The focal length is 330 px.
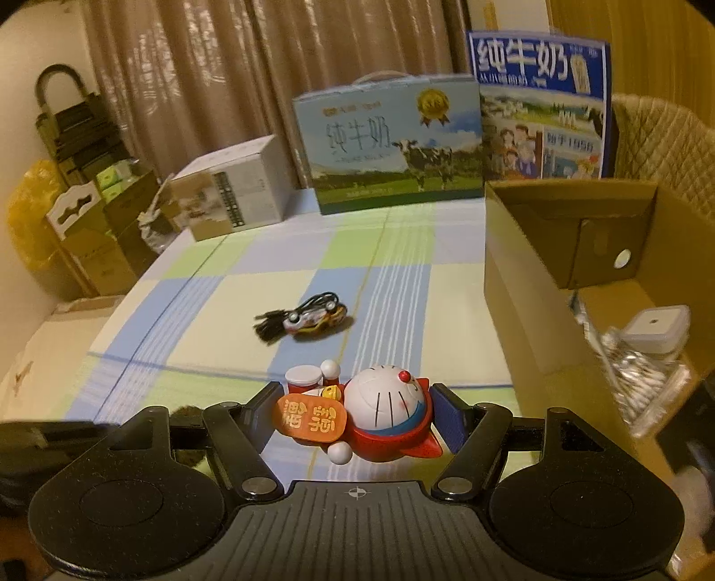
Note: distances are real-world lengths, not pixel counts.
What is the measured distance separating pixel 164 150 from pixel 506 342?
5.979ft

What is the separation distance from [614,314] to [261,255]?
470mm

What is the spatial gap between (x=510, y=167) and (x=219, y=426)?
0.55m

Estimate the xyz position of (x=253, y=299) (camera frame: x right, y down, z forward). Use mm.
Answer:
(-129, -13, 406)

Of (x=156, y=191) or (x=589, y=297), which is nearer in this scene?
(x=589, y=297)

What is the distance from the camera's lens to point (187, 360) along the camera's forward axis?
13.61 inches

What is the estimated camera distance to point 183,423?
8.3 centimetres

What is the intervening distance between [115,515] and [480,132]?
531 millimetres

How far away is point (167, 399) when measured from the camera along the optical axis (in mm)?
307

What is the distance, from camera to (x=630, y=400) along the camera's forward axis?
186 millimetres

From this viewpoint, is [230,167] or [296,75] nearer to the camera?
[230,167]

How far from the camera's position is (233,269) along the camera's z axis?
0.47 meters

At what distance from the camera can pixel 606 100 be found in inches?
11.43

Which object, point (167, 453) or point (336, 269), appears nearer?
point (167, 453)

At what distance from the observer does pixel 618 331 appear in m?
0.22

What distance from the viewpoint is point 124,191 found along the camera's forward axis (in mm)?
951

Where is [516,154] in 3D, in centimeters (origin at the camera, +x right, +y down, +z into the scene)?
(25.6, -24.7, 44.9)
